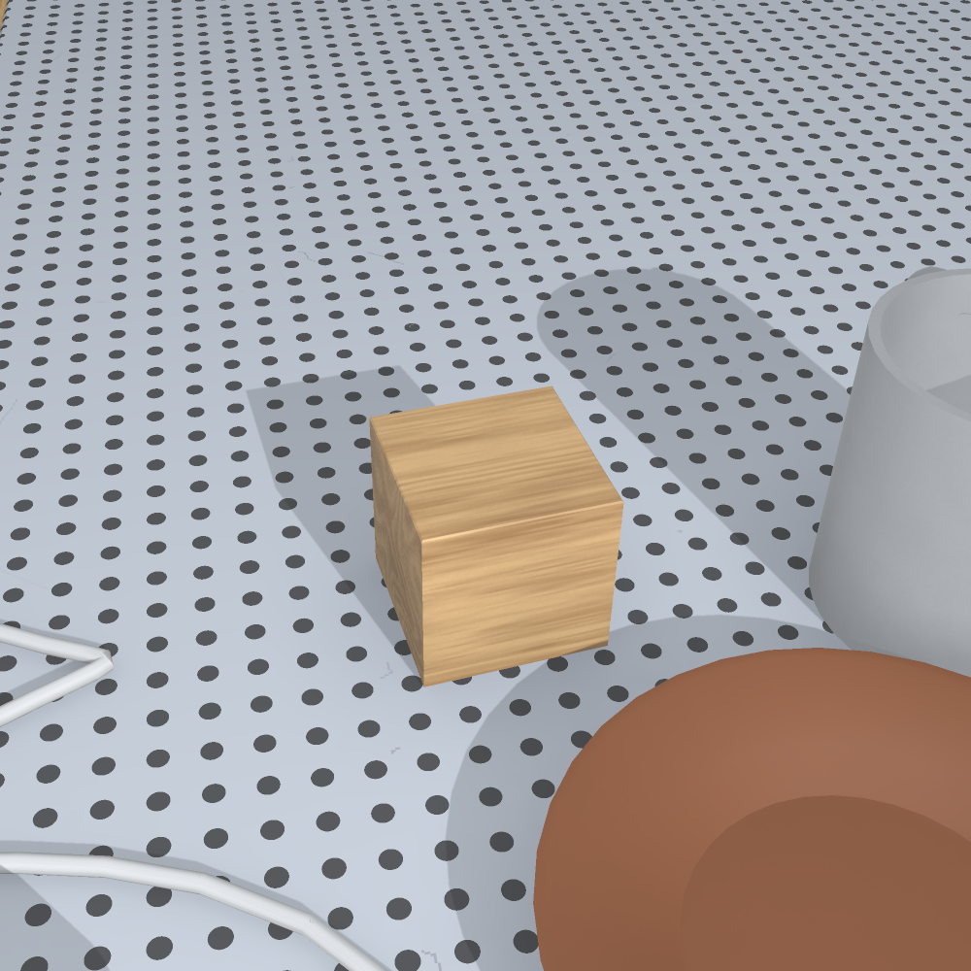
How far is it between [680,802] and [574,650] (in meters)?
0.061

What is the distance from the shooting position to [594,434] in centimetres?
43.6

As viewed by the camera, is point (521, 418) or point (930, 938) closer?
point (930, 938)

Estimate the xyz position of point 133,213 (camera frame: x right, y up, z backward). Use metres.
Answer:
(-0.148, 0.114, -0.548)

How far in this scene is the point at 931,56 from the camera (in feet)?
2.293

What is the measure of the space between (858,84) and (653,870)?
497 millimetres

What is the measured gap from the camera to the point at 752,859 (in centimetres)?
30.4

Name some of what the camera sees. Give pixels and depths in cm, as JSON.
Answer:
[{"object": "cube", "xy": [493, 533], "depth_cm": 32.0}]

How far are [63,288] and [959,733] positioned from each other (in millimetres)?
358

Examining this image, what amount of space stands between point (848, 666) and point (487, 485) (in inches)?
4.01

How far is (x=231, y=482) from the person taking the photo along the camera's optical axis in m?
0.413

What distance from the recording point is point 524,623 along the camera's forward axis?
0.344 m

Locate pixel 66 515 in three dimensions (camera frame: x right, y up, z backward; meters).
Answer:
(-0.128, -0.009, -0.399)

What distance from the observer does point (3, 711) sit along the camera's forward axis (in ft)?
1.093

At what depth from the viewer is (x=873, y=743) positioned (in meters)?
0.323

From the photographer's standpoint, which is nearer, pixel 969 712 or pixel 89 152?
pixel 969 712

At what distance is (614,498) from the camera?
12.92 inches

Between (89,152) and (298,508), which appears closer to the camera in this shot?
(298,508)
